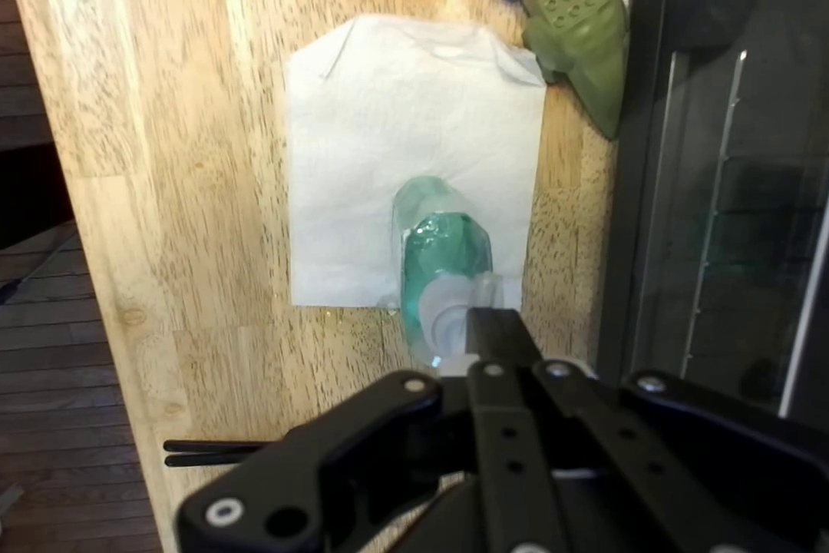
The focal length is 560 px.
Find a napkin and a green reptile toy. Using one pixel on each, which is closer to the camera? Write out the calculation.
Napkin: at (416, 94), depth ≈ 31.1 cm
Green reptile toy: at (576, 28), depth ≈ 25.9 cm
Depths: 25.9 < 31.1
Closer: green reptile toy
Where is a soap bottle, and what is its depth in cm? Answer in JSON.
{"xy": [447, 279], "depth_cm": 22.3}
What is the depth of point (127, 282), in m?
0.345
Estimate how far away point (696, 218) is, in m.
0.273
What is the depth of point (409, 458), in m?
0.123
